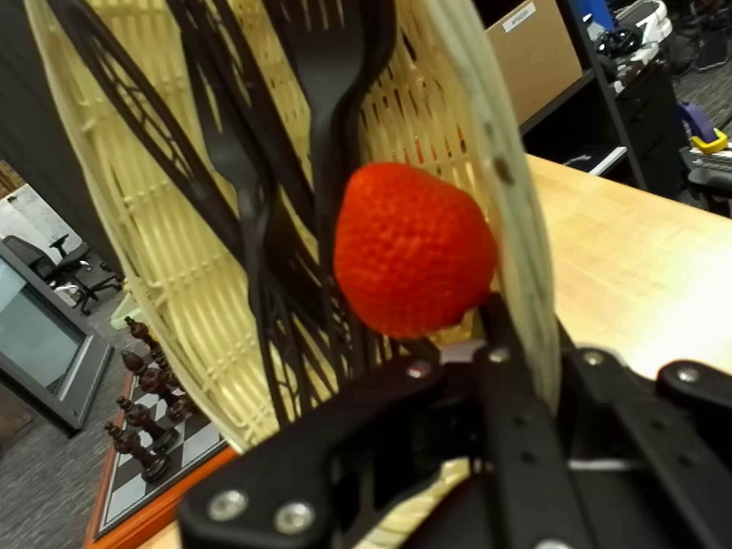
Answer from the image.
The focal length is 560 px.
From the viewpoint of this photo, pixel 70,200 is 1.153 metres away.
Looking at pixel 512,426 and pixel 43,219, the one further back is pixel 43,219.
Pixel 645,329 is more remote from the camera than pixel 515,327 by 0.242 metres.
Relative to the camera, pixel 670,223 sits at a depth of 0.435 metres.
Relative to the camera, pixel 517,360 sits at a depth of 0.122 metres.
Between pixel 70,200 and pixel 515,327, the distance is 1.202 metres.
